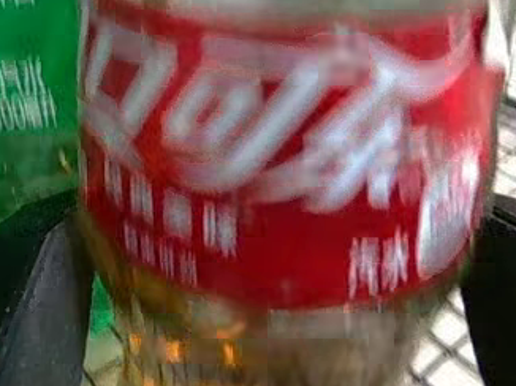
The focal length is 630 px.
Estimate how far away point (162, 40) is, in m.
0.062
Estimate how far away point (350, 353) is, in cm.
7.3
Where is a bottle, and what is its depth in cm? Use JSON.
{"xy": [328, 149], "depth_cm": 6.1}
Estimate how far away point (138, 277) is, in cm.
7.4
